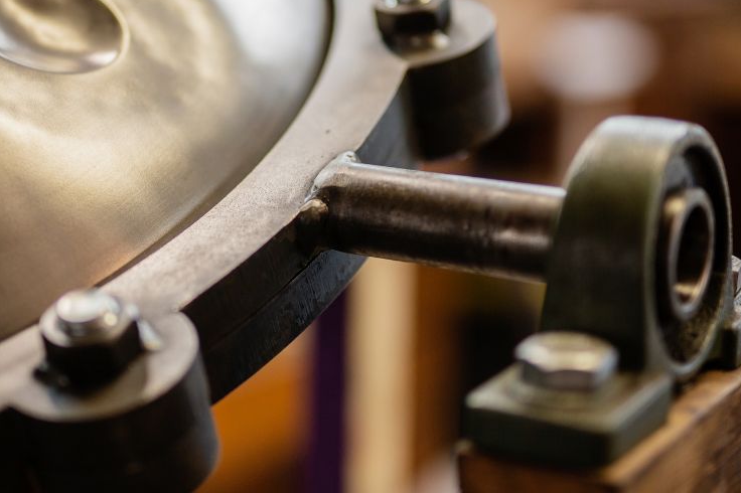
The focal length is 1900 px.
How wide does the hand have to open to take the metal nut at (89, 338)?
=> Maybe 2.5cm.
How wide is the metal shaft at (441, 218) from the gripper's point of view?
=> My estimate is 2.6cm.
